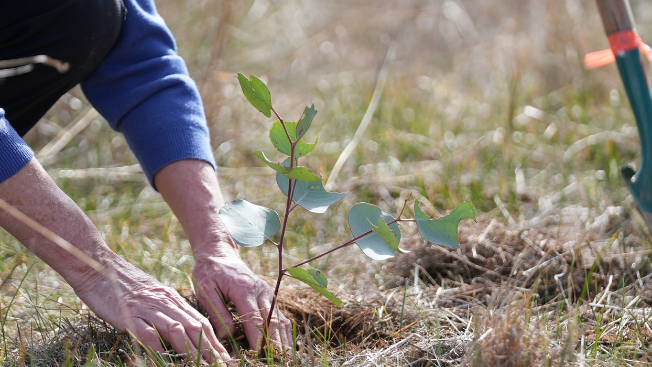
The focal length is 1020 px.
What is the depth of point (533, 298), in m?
1.348
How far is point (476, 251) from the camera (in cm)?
146.0
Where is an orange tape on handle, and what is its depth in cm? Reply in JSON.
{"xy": [622, 46], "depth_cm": 157.8}
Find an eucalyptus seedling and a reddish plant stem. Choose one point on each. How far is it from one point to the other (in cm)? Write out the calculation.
Eucalyptus seedling: at (320, 200), depth ~ 110.7 cm
Reddish plant stem: at (283, 228), depth ~ 113.9 cm
Difference across the image ~ 5.2 cm
Depth difference = 113.9 - 110.7 = 3.2 cm
Total distance = sqrt(difference across the image**2 + depth difference**2) = sqrt(5.2**2 + 3.2**2) = 6.1 cm
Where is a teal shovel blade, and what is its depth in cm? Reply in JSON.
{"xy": [648, 178], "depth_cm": 157.1}
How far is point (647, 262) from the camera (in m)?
1.419
